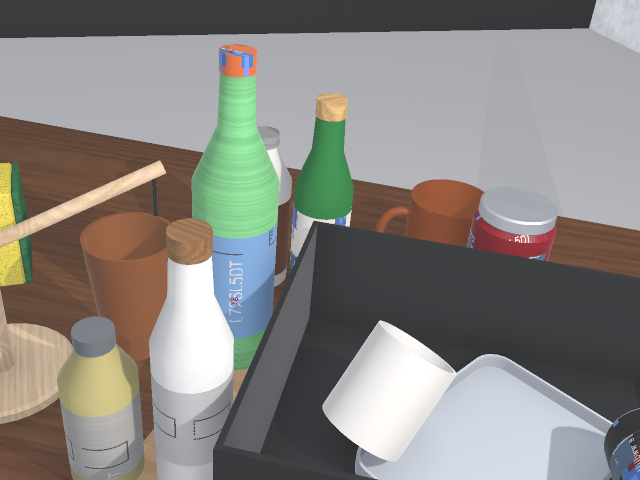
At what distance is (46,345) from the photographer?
687 millimetres

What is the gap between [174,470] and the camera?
0.55m

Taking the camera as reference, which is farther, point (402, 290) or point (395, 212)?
point (395, 212)

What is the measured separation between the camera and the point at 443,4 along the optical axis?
418.6cm

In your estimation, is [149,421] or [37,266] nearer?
[149,421]

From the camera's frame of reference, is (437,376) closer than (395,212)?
Yes

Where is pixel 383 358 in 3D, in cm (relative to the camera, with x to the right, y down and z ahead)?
(5.0, 9.3, 57.0)

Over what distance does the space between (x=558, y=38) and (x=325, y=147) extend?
4.05 meters

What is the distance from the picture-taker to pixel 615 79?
3.75 m

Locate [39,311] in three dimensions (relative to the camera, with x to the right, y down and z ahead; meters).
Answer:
(-0.290, 0.074, 0.750)

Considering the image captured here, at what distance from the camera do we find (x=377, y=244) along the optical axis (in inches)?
27.78

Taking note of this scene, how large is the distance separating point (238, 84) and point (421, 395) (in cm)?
28.2

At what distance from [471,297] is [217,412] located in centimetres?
29.9

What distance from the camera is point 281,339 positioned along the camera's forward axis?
0.62 m

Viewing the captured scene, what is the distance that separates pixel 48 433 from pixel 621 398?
529 millimetres

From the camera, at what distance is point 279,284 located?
2.698ft

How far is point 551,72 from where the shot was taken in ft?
12.36
